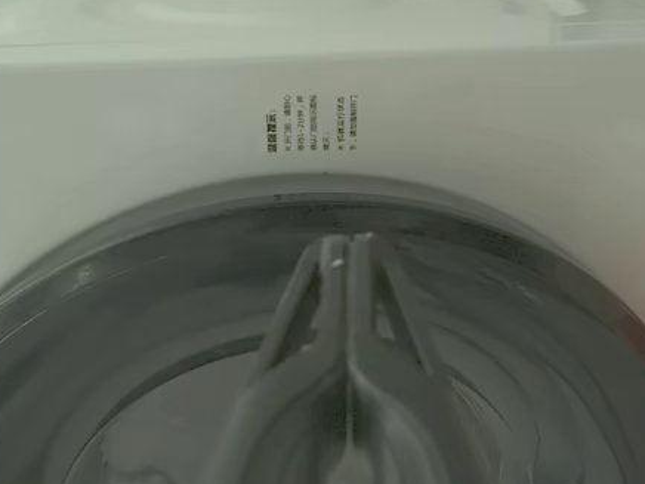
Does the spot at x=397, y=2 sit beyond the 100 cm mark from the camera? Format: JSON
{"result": false}

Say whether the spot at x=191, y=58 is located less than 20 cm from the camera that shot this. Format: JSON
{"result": false}

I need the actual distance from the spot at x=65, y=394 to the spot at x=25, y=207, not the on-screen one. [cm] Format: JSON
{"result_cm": 10.4}

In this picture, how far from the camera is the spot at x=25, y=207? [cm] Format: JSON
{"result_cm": 38.8}

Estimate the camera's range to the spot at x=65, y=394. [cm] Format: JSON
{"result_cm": 40.8}

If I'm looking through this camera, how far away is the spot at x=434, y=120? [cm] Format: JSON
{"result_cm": 38.2}

